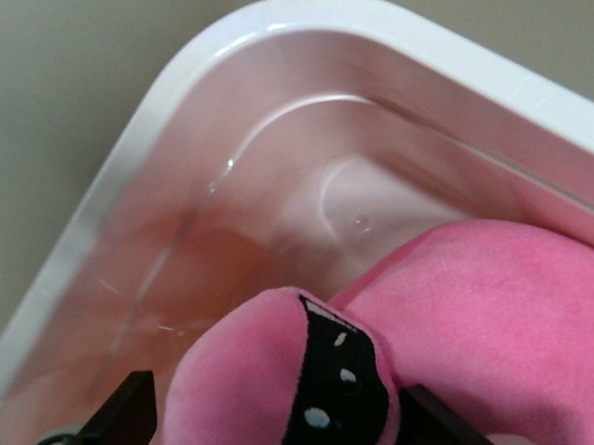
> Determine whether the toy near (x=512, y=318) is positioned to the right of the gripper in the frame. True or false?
true
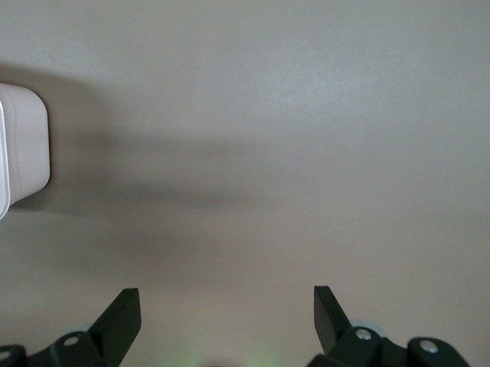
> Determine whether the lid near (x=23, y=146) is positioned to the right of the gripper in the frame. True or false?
false
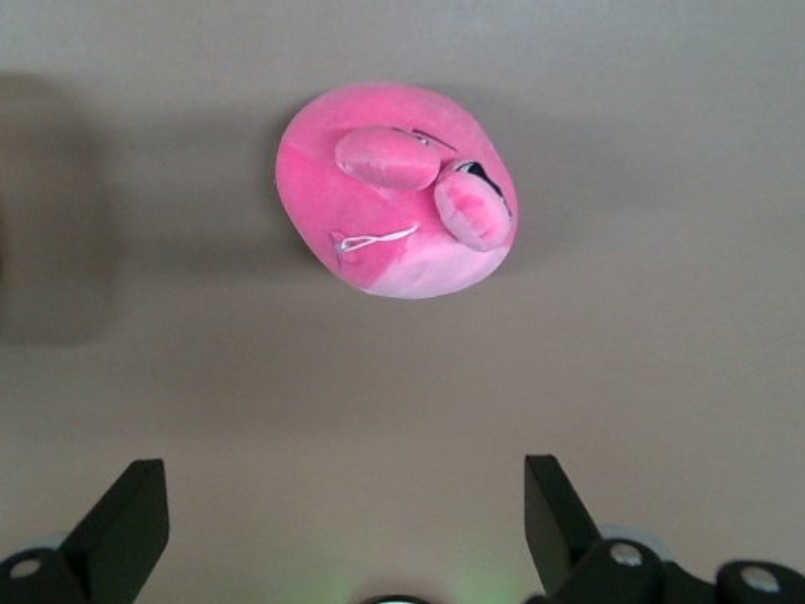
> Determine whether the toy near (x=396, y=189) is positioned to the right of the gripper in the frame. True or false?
true
